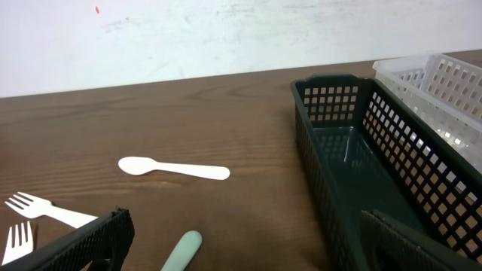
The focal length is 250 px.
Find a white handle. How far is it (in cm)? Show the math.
Position in the image: (205, 172)
Endpoints: (156, 167), (229, 174)
Apparent size = √((229 - 156)² + (174 - 167)²) = 73 px
Actual size ≈ 10.7 cm
Depth = focal length · actual size / apparent size = 250 · 10.7 / 73 = 36.6 cm
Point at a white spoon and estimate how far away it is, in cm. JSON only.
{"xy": [136, 165], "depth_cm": 35.5}
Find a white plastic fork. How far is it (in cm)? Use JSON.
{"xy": [22, 247], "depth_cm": 26.2}
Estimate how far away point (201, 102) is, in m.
0.503
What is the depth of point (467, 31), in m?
0.642
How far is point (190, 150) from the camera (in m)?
0.380
